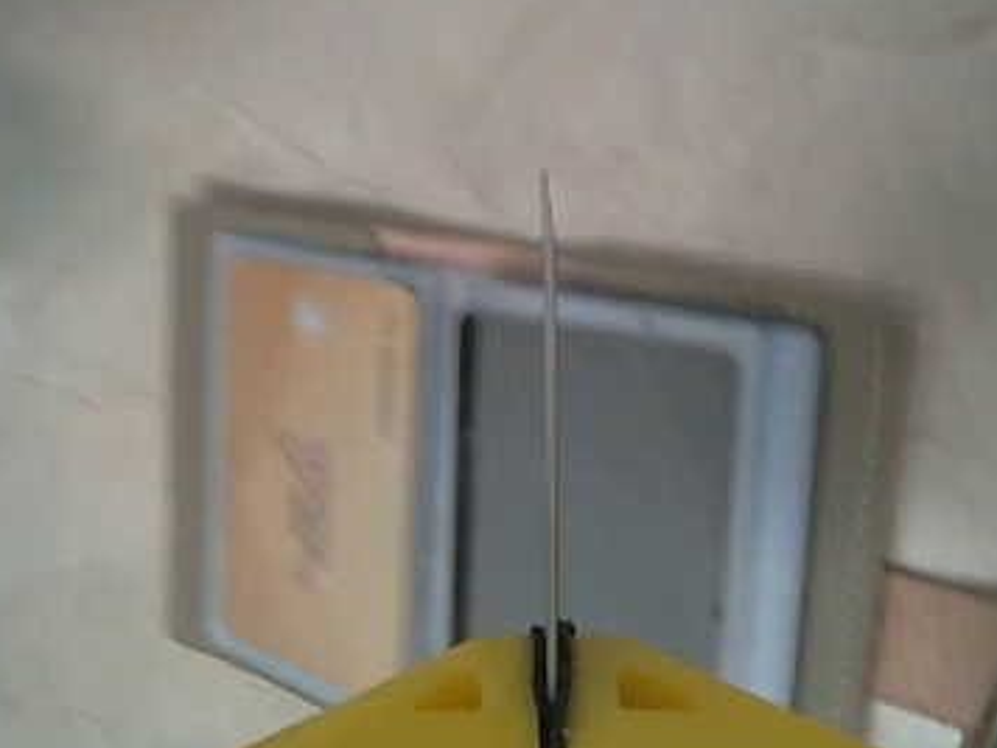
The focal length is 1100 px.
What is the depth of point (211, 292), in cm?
24.9
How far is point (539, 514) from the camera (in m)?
0.19
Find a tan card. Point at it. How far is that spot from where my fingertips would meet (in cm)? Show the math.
Where the fingertips would meet: pixel (553, 699), depth ≈ 9.3 cm
Tan card: pixel (320, 337), depth ≈ 21.9 cm
Ahead = object depth - fingertip depth = 21.9 - 9.3 = 12.6 cm
Right of the fingertips ≈ -4.4 cm
Down from the fingertips ≈ -2.4 cm
Distance = sqrt(ahead^2 + right^2 + down^2) = sqrt(12.6^2 + (-4.4)^2 + (-2.4)^2) = 13.6 cm
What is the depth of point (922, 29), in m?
0.16
